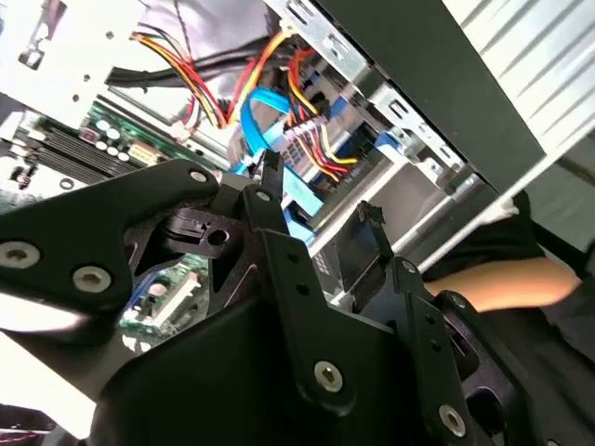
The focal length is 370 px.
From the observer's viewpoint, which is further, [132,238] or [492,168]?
[492,168]

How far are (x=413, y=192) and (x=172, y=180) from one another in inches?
8.62

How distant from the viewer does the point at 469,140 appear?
0.205 m

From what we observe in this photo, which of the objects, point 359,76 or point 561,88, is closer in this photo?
point 359,76

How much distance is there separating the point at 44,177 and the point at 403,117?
30.2 centimetres

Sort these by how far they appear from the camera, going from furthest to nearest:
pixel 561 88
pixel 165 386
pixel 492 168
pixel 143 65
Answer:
1. pixel 561 88
2. pixel 143 65
3. pixel 492 168
4. pixel 165 386

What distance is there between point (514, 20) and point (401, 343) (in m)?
0.395

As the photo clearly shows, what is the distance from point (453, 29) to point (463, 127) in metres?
0.054

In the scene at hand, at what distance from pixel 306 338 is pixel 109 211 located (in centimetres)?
4.9

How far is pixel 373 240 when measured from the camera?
133mm

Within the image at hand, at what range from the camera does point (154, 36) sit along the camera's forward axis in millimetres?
268

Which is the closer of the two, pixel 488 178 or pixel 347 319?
pixel 347 319

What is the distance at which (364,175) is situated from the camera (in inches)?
8.97

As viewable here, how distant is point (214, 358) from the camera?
6.5cm

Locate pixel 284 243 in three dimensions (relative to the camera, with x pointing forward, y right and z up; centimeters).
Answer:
(9.0, -0.3, -0.6)

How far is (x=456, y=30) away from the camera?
164mm

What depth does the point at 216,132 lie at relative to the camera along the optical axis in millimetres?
340

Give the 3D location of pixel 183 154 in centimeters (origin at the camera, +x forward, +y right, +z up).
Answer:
(33.6, -10.3, 6.1)

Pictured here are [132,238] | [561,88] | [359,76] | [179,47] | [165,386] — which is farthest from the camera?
[561,88]

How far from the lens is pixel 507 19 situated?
35.1 cm

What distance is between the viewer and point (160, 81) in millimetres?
254

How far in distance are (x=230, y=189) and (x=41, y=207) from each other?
0.053 metres

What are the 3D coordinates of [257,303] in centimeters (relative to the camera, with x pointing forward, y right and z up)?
(8.0, -0.8, -1.8)
